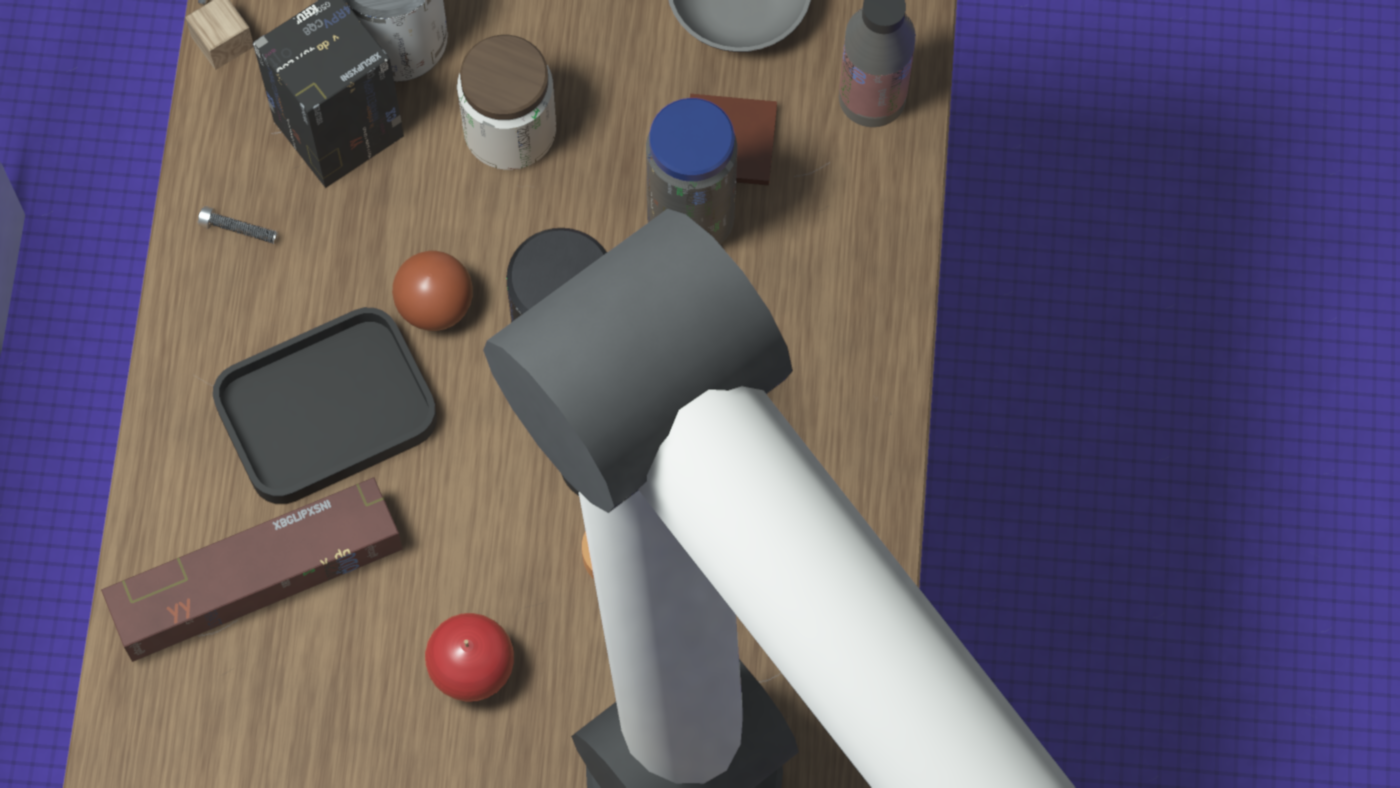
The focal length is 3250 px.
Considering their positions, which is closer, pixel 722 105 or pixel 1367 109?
pixel 722 105

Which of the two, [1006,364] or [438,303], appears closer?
[438,303]

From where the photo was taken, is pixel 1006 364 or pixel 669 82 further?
pixel 1006 364

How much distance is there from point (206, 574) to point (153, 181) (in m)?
0.953

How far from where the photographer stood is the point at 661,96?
93.71 inches

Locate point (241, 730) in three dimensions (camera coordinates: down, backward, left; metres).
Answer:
(0.229, -2.210, 0.312)

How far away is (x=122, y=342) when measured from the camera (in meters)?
3.027

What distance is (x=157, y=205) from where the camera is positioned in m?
2.346

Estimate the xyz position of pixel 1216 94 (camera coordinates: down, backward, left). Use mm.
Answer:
(-289, -3127, -498)

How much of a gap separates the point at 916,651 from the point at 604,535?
0.231 meters

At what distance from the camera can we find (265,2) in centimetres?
240.4

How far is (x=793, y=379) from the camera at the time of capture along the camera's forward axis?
230.3cm

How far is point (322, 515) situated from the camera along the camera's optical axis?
2.224 meters

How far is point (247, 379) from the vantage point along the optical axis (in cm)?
229.6

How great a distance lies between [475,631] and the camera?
7.151ft

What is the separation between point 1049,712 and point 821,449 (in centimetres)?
71.0

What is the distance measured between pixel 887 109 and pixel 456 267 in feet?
1.100
